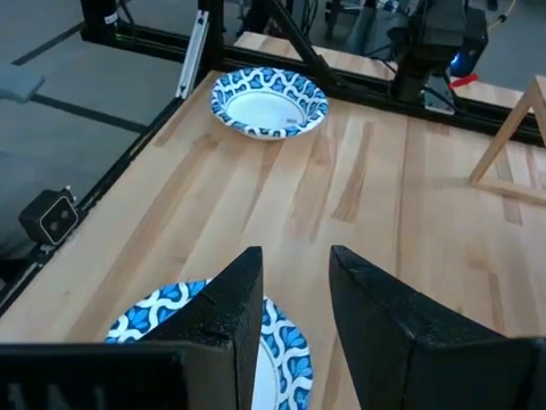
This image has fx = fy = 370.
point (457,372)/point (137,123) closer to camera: Point (457,372).
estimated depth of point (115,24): 29.8 inches.
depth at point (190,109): 24.6 inches.
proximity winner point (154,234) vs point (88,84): Point (154,234).
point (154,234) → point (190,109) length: 10.5 inches.
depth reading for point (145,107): 83.1 inches.
